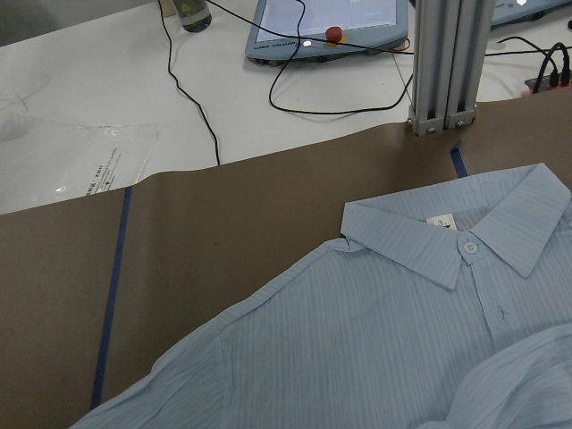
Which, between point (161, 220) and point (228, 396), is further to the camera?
point (161, 220)

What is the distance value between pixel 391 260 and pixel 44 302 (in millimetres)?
390

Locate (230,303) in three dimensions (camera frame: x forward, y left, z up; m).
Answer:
(0.421, 0.058, -0.092)

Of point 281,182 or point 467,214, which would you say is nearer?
point 467,214

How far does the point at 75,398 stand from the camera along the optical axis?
402mm

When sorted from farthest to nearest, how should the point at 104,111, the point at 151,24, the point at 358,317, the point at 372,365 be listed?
the point at 151,24 → the point at 104,111 → the point at 358,317 → the point at 372,365

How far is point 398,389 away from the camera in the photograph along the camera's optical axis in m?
0.343

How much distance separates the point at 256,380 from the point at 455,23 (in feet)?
1.196

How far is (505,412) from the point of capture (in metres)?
0.311

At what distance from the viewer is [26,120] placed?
2.607 feet

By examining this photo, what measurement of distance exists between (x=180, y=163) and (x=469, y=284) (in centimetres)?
49.4

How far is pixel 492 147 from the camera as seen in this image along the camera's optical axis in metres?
0.451

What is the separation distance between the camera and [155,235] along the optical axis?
48.8 centimetres

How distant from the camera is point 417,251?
1.328 ft

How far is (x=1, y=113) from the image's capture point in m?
0.906

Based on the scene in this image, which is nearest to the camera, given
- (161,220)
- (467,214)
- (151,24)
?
(467,214)

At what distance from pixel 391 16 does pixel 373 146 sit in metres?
0.374

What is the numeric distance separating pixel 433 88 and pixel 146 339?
1.280 ft

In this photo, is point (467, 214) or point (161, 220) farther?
point (161, 220)

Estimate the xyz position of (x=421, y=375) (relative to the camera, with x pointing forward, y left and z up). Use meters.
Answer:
(0.345, -0.112, -0.136)

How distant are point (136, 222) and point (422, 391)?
36.5 cm

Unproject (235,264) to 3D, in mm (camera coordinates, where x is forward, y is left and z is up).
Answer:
(443, 55, -56)

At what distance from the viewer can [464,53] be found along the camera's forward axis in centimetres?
39.1
